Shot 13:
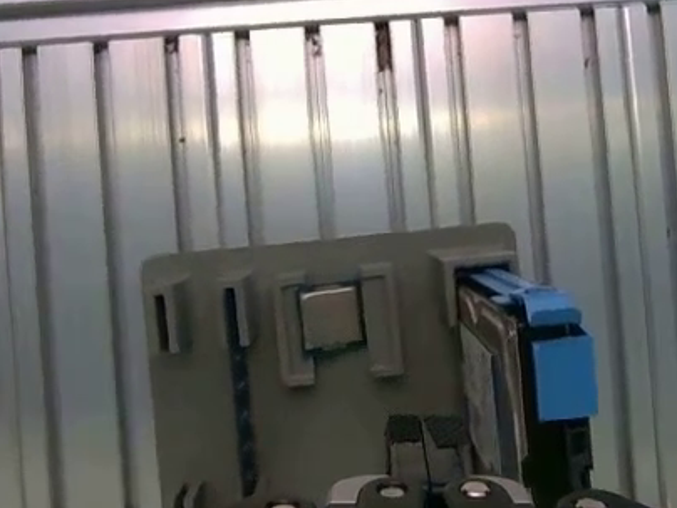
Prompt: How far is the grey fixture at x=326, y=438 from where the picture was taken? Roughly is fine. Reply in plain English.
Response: It's about 36 centimeters away.

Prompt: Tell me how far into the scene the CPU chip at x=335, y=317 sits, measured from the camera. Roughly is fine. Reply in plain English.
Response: Roughly 36 centimeters.

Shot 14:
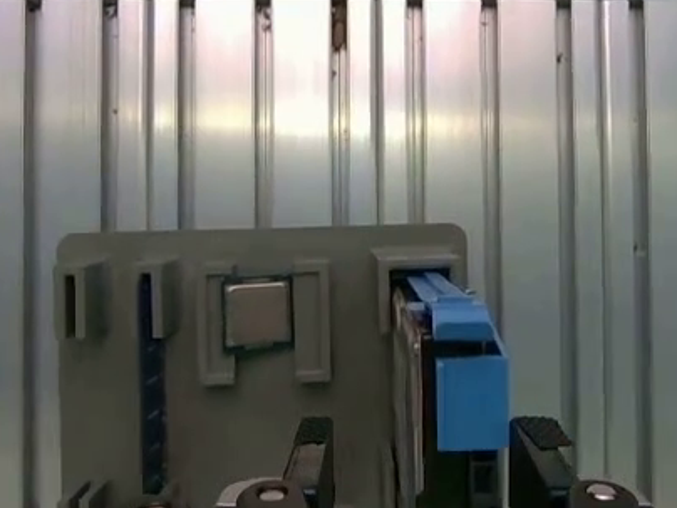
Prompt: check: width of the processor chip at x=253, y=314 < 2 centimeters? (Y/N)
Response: N

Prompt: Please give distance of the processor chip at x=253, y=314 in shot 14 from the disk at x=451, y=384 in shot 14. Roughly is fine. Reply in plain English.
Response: They're about 16 centimeters apart.

